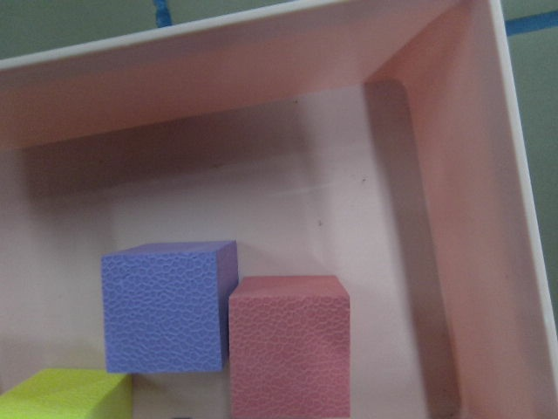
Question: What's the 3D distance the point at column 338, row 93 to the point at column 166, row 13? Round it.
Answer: approximately 0.13 m

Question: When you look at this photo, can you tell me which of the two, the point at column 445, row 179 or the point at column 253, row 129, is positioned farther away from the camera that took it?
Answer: the point at column 253, row 129

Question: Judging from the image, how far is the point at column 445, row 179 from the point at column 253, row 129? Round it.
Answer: approximately 0.12 m

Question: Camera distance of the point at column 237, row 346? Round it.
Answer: approximately 0.20 m

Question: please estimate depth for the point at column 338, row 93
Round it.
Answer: approximately 0.26 m

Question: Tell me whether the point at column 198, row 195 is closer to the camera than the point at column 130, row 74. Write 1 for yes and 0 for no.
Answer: 0

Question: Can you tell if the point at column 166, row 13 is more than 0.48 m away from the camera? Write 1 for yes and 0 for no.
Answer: 0

